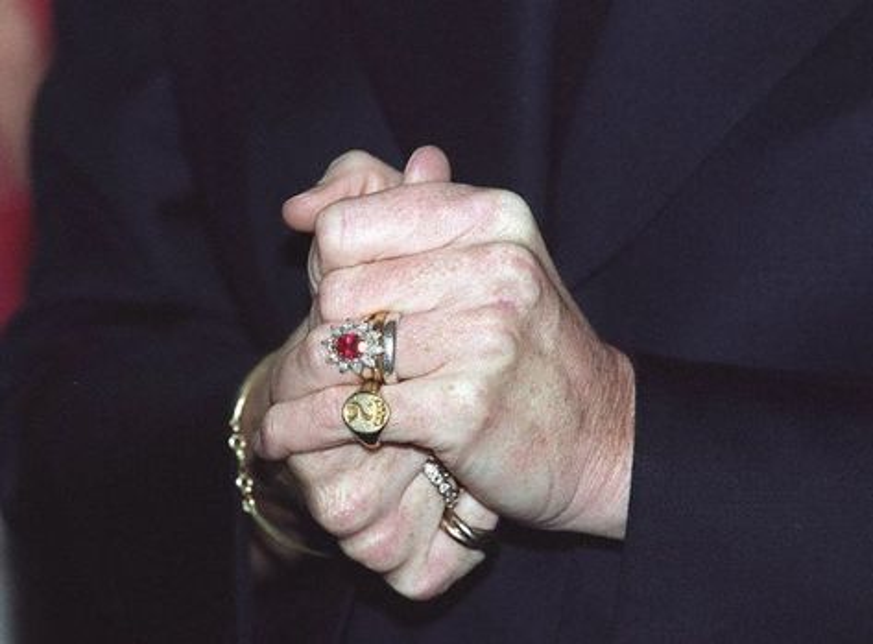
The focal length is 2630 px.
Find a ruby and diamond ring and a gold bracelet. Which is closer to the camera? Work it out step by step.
Ruby and diamond ring: at (357, 345), depth: about 67.8 cm
Gold bracelet: at (250, 482), depth: about 78.3 cm
Depths: 67.8 < 78.3
Closer: ruby and diamond ring
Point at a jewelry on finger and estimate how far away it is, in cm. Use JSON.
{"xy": [366, 414], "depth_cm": 67.4}
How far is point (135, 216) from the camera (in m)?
0.85
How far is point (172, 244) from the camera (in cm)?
85.5
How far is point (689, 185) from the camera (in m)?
0.74
